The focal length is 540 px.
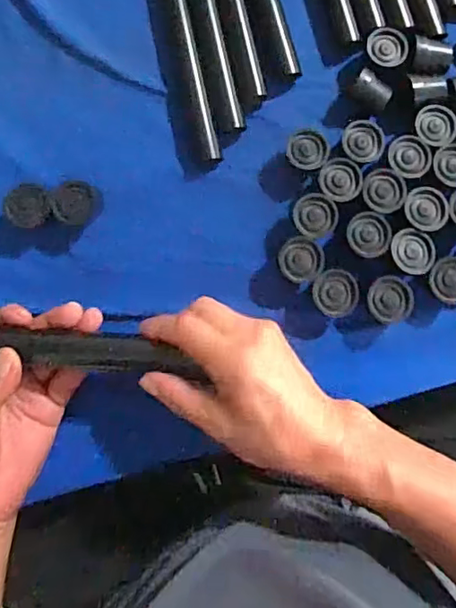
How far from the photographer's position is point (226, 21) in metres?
0.423

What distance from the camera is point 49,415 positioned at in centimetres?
43.8

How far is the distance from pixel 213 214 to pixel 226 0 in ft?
0.619

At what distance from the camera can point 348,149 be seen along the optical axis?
422 millimetres

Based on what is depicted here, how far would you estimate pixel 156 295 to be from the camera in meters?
0.458

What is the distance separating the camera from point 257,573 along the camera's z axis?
0.392 meters

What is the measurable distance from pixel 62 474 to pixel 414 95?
1.318 ft

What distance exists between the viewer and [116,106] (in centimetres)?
44.1

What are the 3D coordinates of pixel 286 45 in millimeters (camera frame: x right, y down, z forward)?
(50, -223, 425)

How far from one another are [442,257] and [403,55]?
17.1 cm

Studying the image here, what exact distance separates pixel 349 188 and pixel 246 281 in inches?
4.44

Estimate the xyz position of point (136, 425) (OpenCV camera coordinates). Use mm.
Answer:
(-70, 85, 473)

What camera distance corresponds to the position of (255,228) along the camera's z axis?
44.8cm

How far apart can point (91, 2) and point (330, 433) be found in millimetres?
396

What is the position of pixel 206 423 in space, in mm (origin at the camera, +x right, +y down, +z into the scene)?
(-13, 69, 384)

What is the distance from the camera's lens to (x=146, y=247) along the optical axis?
1.496 ft

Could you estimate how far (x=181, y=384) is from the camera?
38.3cm

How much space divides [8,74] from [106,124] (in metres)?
0.095
